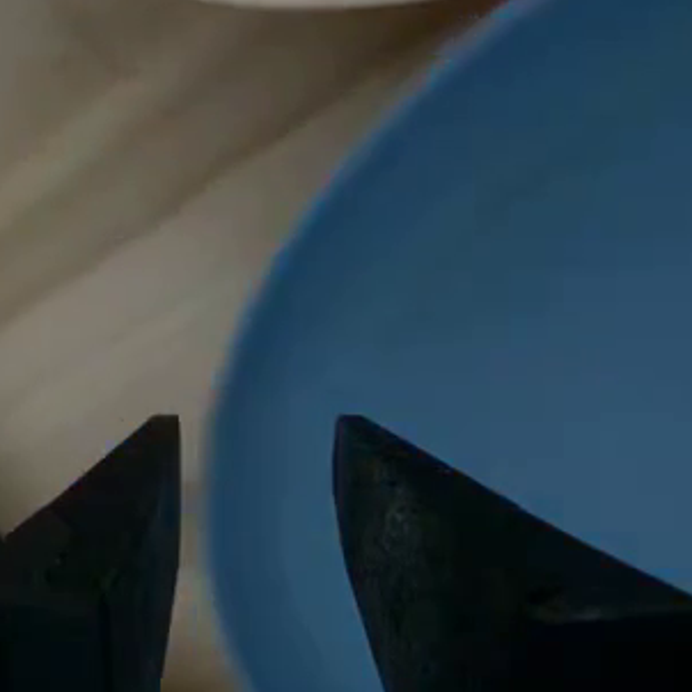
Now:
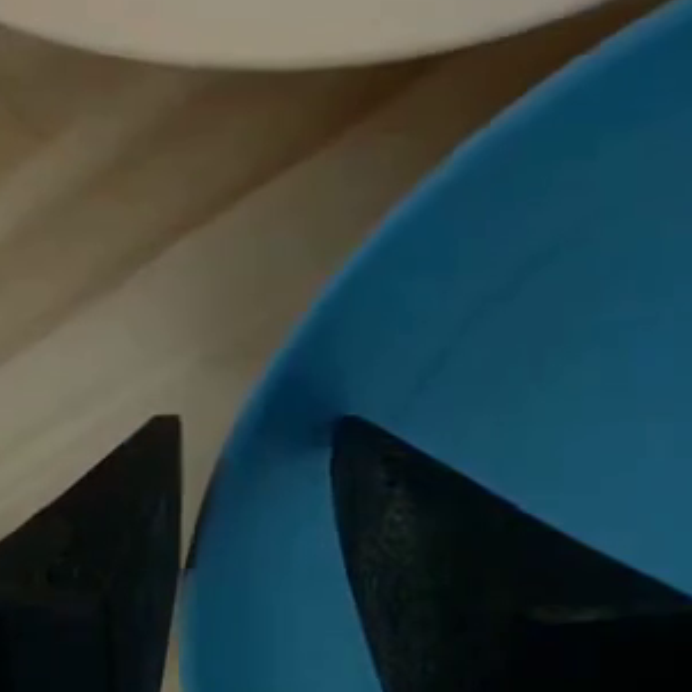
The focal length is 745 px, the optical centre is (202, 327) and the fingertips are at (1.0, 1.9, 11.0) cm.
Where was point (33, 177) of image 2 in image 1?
[103, 110]
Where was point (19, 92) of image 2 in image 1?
[96, 31]
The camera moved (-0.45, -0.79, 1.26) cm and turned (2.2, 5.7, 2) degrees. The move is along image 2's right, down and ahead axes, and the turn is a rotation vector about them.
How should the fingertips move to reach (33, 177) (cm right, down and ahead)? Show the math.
In image 1: (103, 110)
Lens distortion: small
With the camera's turn undone = (103, 110) rotated by (-2.2, -5.7, -2) degrees = (21, 142)
Shift in y = 142 − 177 = -35 px
Pixels from centre = 142 − 327 = -185 px
Depth = (focal length × move down − pixels from centre × move ahead) ÷ shift = (745 × (-0.79) − (-185) × 1.26) ÷ (-35) = (-588.55 − (-233.1)) ÷ (-35) = -355.45 ÷ (-35) = 10.2 cm
Right of the camera = (x − centre x) × depth ÷ focal length = (33 − 202) × 10.2 ÷ 745 = -2.3 cm
Down from the camera = (y − centre y) × depth ÷ focal length = (177 − 327) × 10.2 ÷ 745 = -2.1 cm
From the fingertips = (right, down, depth) − fingertips = (-2.3, -2.1, 10.2) − (1.0, 1.9, 11.0) = (-3.3, -4.0, -0.8) cm
Is that point where the fingertips would close? no
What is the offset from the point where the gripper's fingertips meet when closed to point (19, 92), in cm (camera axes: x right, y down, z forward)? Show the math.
In image 1: (96, 31)
Lens distortion: small
With the camera's turn undone = (96, 31) rotated by (-2.2, -5.7, -2) degrees = (11, 63)
Shift in y = 63 − 92 = -29 px
Pixels from centre = 63 − 327 = -264 px
Depth = (focal length × move down − pixels from centre × move ahead) ÷ shift = (745 × (-0.79) − (-264) × 1.26) ÷ (-29) = (-588.55 − (-332.64)) ÷ (-29) = -255.91 ÷ (-29) = 8.8 cm
Right of the camera = (x − centre x) × depth ÷ focal length = (19 − 202) × 8.8 ÷ 745 = -2.2 cm
Down from the camera = (y − centre y) × depth ÷ focal length = (92 − 327) × 8.8 ÷ 745 = -2.8 cm
From the fingertips = (right, down, depth) − fingertips = (-2.2, -2.8, 8.8) − (1.0, 1.9, 11.0) = (-3.2, -4.7, -2.2) cm
Is that point where the fingertips would close? no
